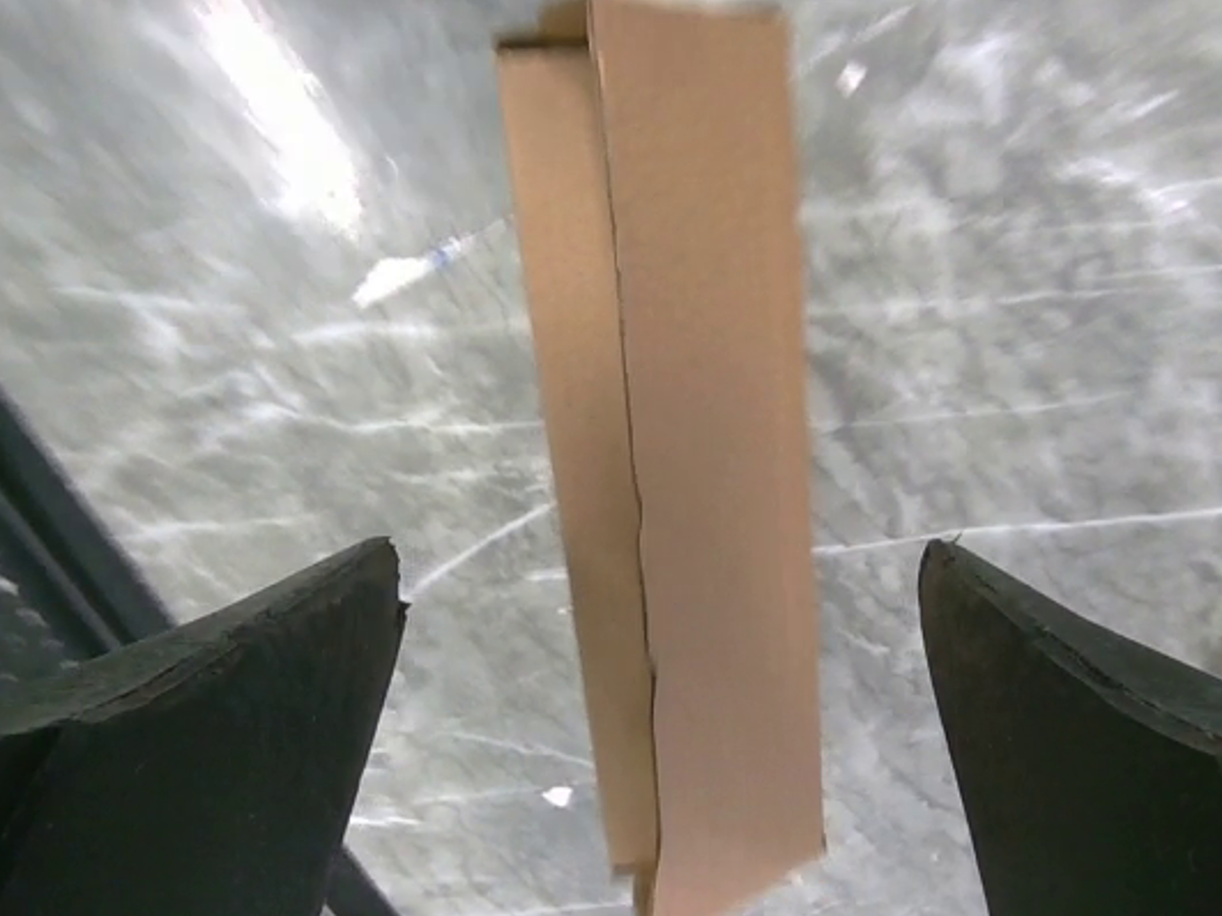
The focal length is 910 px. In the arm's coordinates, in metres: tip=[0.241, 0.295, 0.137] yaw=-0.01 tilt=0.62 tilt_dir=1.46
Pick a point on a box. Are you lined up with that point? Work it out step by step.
Box: at (650, 116)
Where the gripper would land if it went straight down: (656, 553)
Offset right in the image: about 0.000 m
Offset up in the image: about 0.069 m
Image right, in the arm's axes = (cos(yaw), sin(yaw)) = (cos(-0.01), sin(-0.01)) = (1.000, -0.010)
Image up, in the arm's axes = (-sin(yaw), cos(yaw)) = (0.010, 1.000)
Move = offset right * image right + offset up * image up = 0.000 * (1.000, -0.010) + 0.069 * (0.010, 1.000) = (0.001, 0.069) m
Target = tip + move = (0.241, 0.295) + (0.001, 0.069) = (0.242, 0.364) m
Length of the move = sqrt(0.001^2 + 0.069^2) = 0.069 m
Lined up (within 0.02 m)? 0.069 >= 0.02, so no
